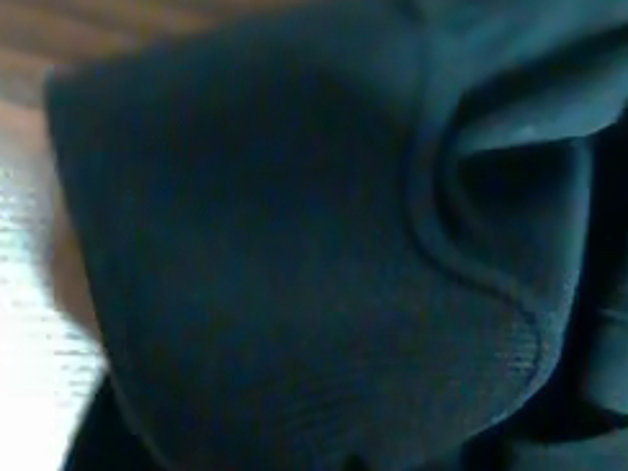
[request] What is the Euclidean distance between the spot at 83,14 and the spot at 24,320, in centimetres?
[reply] The distance is about 7.3cm.
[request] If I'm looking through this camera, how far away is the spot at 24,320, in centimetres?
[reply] The camera is 19.9cm from the spot at 24,320.
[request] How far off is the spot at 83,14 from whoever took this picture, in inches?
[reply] Around 7.5in.
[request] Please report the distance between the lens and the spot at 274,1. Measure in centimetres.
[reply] I'd estimate 20.6cm.
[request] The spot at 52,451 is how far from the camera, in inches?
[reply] Roughly 8.2in from the viewpoint.
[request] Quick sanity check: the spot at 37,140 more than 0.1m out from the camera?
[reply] yep
